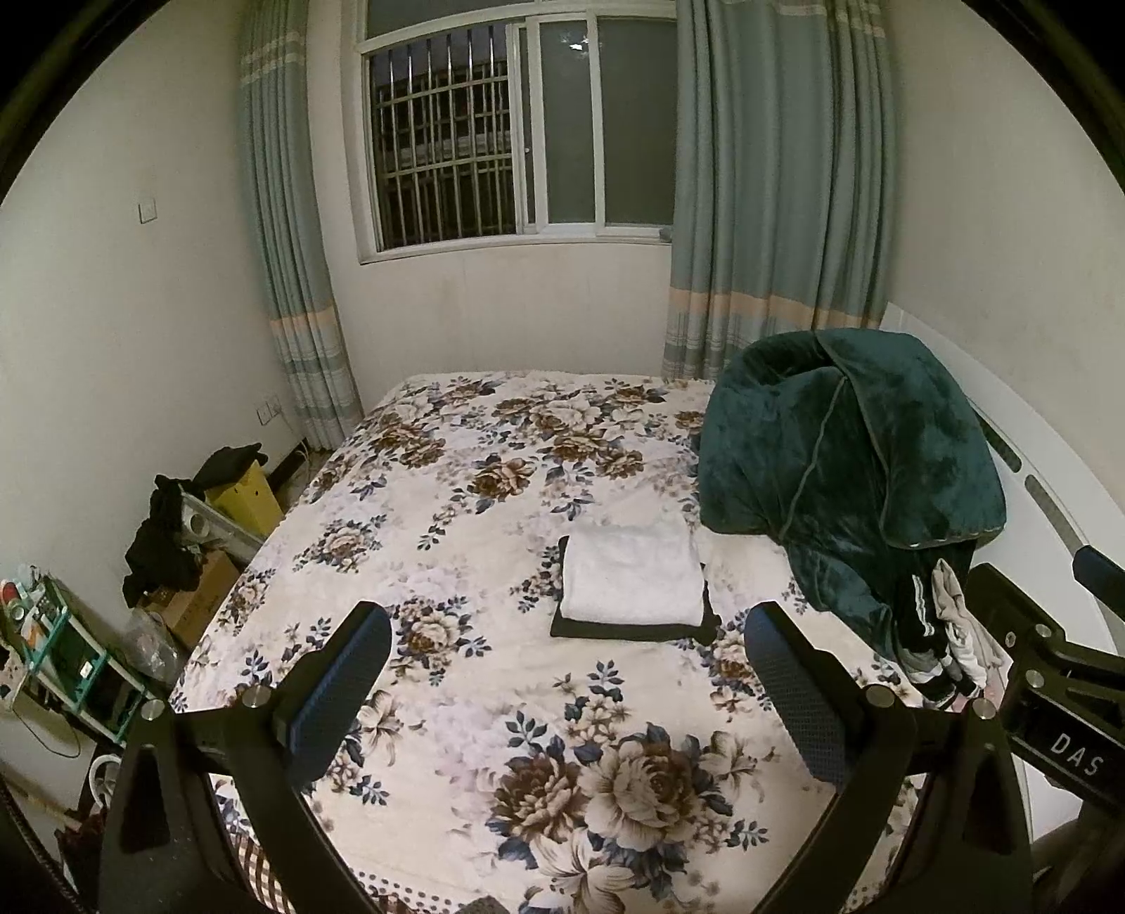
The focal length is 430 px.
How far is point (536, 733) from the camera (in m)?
0.464
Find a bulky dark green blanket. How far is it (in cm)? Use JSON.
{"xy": [844, 472], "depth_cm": 64.3}
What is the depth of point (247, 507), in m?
1.115
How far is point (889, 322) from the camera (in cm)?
95.7
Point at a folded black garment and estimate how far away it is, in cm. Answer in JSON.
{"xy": [633, 630], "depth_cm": 57.1}
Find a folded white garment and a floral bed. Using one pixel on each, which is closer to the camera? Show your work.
Folded white garment: at (630, 577), depth: about 57.6 cm
Floral bed: at (493, 507), depth: about 81.1 cm
Depths: 57.6 < 81.1
Answer: folded white garment
